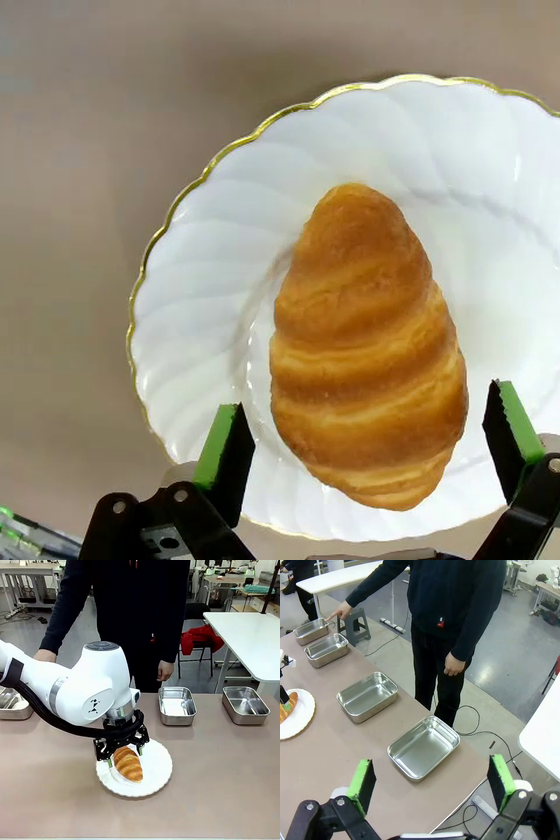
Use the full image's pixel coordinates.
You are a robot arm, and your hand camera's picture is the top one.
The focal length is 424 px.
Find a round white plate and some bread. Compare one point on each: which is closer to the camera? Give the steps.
Round white plate: pixel (543, 257), depth: about 14.5 cm
Bread: pixel (366, 351), depth: about 11.8 cm
Compare the depths: 11.8 < 14.5
Closer to the camera: bread
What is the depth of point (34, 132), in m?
0.117
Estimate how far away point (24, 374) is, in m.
0.160
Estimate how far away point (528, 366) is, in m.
0.168
